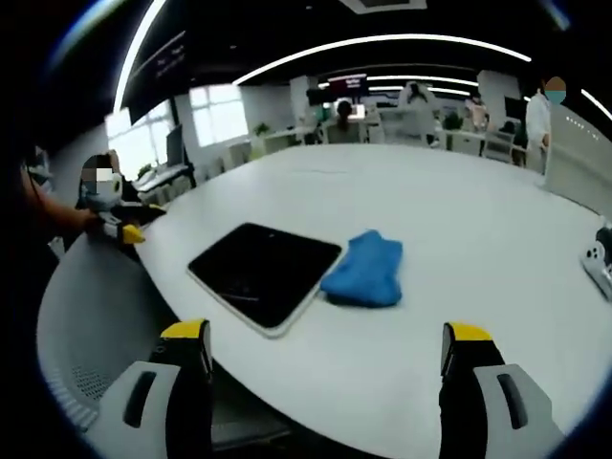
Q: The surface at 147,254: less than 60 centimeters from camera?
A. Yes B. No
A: A
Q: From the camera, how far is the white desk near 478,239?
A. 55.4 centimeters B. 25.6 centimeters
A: B
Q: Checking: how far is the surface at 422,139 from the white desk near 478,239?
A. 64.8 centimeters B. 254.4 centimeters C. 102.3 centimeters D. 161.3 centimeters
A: D
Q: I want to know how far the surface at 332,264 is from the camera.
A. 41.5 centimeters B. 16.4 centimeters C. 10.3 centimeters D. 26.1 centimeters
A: D
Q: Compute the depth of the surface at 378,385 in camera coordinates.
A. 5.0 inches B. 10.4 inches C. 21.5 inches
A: A
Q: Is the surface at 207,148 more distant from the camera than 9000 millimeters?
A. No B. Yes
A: A
